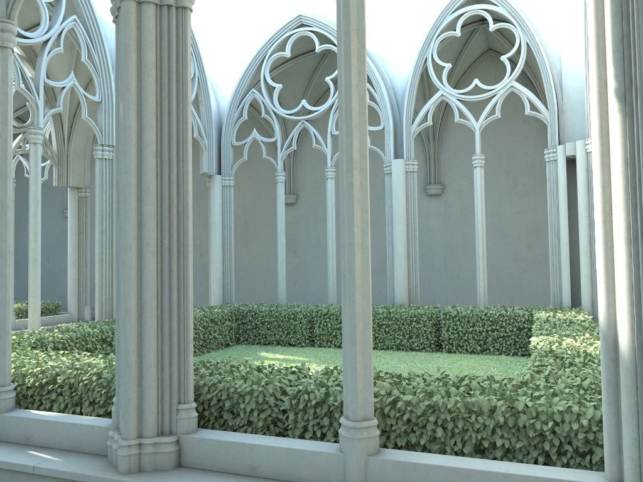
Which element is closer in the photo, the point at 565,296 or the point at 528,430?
the point at 528,430

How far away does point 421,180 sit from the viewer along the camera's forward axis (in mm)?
16315

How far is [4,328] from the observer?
489cm

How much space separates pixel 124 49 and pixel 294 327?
8.64 meters

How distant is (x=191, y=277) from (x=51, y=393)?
7.00 feet

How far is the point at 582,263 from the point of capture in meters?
10.4

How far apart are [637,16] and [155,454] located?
4.10 metres

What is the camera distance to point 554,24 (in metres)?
12.0

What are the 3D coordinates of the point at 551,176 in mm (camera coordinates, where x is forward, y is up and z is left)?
(11083, 1294, -4580)

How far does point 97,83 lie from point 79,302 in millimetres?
7465

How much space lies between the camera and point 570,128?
11159mm

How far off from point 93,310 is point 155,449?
18.1 metres

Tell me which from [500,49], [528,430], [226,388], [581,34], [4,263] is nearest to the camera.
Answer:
[528,430]

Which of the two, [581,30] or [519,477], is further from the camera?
[581,30]

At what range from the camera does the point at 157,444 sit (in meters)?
4.05

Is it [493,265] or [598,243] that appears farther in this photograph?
[493,265]

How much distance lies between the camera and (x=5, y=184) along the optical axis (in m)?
4.95

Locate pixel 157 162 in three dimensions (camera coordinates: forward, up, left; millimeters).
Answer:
(4181, 592, 1228)

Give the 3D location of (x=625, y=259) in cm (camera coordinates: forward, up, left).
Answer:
(302, -10, -165)

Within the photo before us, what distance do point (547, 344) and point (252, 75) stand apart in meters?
10.1

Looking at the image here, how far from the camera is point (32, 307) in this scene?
869cm

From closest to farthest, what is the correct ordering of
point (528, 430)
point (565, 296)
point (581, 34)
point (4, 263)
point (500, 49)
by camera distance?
point (528, 430), point (4, 263), point (565, 296), point (581, 34), point (500, 49)

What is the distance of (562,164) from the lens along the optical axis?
10.8m
